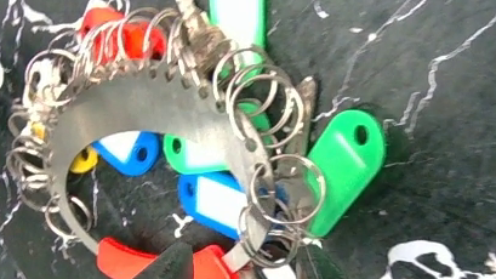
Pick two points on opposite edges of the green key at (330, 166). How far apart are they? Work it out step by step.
Physical size ≈ 2.1 cm
Opposite edges: (311, 151), (362, 192)
Size in pixels = sqrt((362 - 311)^2 + (192 - 151)^2) = 65 px
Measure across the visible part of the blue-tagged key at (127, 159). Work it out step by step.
Physical size ≈ 1.8 cm
Opposite edges: (127, 131), (127, 175)
Size in pixels = 175 - 131 = 44 px
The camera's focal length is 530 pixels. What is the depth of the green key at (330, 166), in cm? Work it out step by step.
Distance = focal length * physical size / size in pixels = 530 * 2.1 / 65 = 17.1 cm
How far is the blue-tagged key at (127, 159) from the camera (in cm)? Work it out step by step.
Distance = focal length * physical size / size in pixels = 530 * 1.8 / 44 = 21.7 cm
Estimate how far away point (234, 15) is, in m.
0.17
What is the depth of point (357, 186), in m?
0.15
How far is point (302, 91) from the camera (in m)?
0.17
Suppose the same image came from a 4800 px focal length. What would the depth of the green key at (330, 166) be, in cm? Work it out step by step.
Distance = focal length * physical size / size in pixels = 4800 * 2.1 / 65 = 155.1 cm
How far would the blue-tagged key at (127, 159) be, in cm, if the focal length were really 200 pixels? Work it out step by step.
Distance = focal length * physical size / size in pixels = 200 * 1.8 / 44 = 8.2 cm
